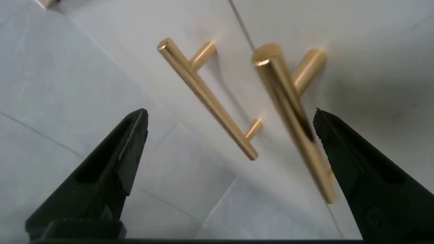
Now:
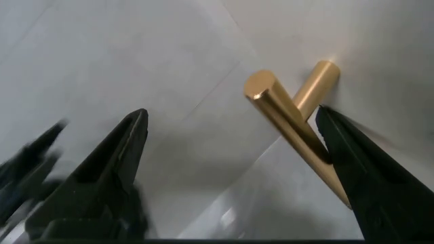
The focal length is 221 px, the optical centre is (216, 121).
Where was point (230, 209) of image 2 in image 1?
out of view
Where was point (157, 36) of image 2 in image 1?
[69, 113]
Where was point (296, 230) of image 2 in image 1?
out of view
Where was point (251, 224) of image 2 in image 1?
out of view
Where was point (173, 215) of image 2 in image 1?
out of view
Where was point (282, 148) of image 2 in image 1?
[221, 206]
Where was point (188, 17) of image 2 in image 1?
[105, 92]
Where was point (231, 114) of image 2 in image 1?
[163, 181]
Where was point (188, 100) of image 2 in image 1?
hidden
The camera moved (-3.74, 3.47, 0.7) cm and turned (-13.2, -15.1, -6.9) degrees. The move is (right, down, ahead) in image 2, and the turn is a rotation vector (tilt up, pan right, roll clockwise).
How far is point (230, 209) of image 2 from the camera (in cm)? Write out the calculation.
Match in image 1: out of view, so can't triangulate
Depth: about 88.0 cm
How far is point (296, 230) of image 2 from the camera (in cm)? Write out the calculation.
Match in image 1: out of view, so can't triangulate
Depth: about 69.3 cm
